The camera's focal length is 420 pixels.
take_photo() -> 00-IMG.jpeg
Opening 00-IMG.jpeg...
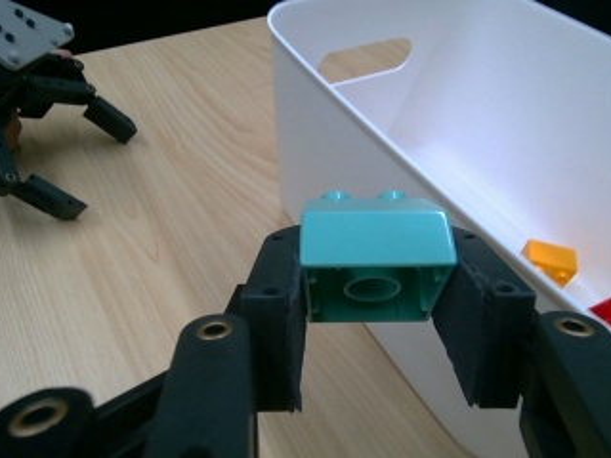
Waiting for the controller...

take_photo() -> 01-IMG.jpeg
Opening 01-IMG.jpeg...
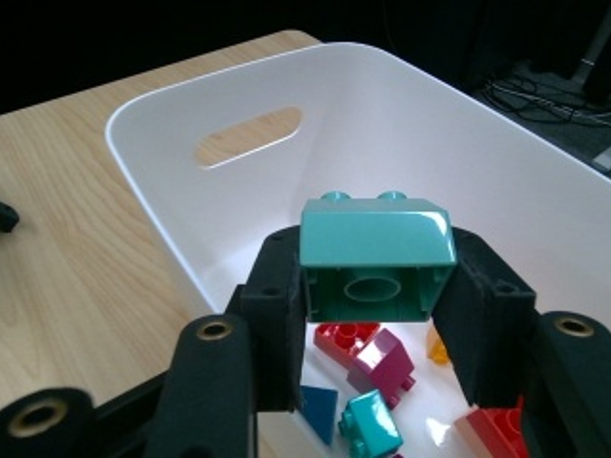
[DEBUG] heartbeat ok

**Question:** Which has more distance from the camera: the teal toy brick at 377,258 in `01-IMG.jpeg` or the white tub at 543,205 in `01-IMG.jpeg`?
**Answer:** the white tub

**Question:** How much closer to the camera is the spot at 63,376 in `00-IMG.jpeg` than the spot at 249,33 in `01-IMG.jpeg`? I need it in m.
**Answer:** 0.840 metres

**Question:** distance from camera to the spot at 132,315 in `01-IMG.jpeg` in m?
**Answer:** 0.302 metres

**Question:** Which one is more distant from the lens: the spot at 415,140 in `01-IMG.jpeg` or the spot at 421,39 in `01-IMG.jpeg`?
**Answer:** the spot at 421,39 in `01-IMG.jpeg`

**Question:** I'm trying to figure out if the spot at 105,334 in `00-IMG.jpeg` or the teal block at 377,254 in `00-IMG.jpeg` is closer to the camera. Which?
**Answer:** the teal block at 377,254 in `00-IMG.jpeg`

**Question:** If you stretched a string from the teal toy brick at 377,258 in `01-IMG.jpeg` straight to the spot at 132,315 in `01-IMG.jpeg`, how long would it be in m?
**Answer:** 0.263 metres

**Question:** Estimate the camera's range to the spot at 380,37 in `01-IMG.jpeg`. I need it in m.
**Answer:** 1.399 metres

